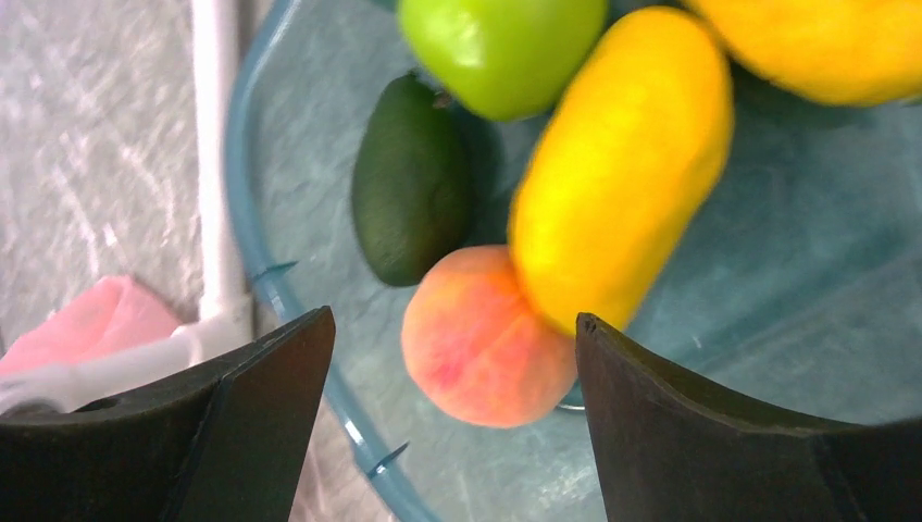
**Question:** For moving the avocado at (411, 179) to the apple at (500, 49), state the direction in the image: up or down.
**Answer:** up

**Question:** Based on this photo, does the peach at (484, 343) appear right of the end effector?
**Answer:** Yes

**Question:** In this view, is the avocado at (411, 179) located to the left of the fingertips?
**Answer:** Yes

**Question:** Answer right or left: which side of the apple at (500, 49) is the gripper on in the image?
**Answer:** left

**Question:** Quick check: if the gripper pushes 2.3 cm straight ahead, do the fingertips go beyond the peach at (484, 343)?
**Answer:** Yes

